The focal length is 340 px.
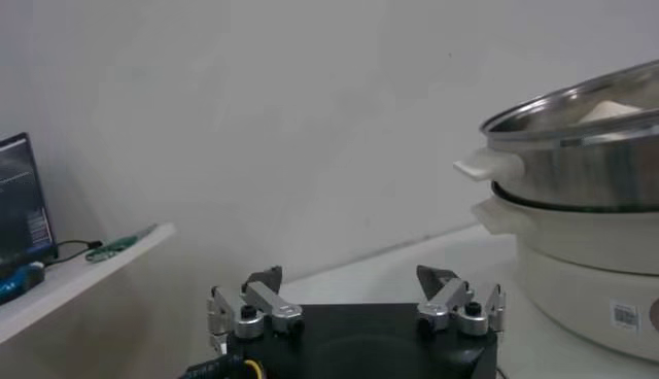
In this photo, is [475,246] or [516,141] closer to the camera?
[516,141]

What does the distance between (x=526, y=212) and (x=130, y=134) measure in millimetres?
709

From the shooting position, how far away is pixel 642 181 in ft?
0.778

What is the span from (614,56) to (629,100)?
9.16 inches

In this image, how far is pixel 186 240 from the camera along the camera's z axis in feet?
2.389

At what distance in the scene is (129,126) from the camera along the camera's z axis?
0.677m

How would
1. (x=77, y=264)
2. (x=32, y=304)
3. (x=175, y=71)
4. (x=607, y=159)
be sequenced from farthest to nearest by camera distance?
(x=175, y=71), (x=77, y=264), (x=32, y=304), (x=607, y=159)

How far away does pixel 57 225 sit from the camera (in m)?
0.741

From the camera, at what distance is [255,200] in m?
0.695

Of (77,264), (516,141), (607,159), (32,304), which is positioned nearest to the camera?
(607,159)

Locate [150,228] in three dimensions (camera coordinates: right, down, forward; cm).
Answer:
(-32.5, 6.3, 60.1)

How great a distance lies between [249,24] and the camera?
2.013ft

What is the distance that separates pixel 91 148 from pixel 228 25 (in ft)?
1.262

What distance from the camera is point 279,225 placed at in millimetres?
704

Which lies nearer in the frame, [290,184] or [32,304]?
[32,304]

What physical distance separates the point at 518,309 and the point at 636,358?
0.119 metres

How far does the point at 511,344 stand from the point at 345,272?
1.141ft

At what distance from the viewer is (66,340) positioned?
0.813 meters

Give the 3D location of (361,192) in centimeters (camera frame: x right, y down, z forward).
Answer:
(5.8, -0.1, 67.5)

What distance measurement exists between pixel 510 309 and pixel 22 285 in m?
0.623

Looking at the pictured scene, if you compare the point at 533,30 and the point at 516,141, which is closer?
the point at 516,141

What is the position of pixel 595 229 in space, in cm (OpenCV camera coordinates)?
(21.5, 3.0, 27.4)

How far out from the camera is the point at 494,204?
37.9 cm
